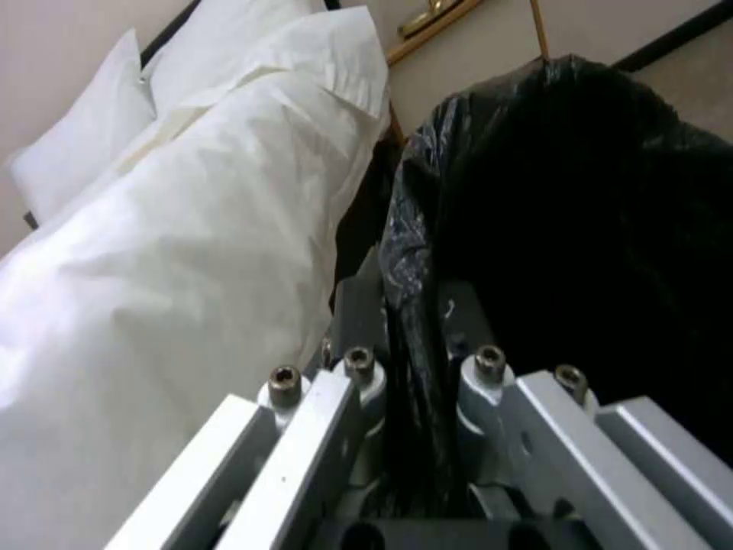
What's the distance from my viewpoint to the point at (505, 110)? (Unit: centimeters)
14.8 cm
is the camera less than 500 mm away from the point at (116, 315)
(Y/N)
Y
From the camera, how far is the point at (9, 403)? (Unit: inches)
7.1 in
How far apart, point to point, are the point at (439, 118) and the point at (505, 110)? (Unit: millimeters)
27 mm
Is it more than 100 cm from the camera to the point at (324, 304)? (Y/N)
N
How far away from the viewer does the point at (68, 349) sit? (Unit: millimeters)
208 mm
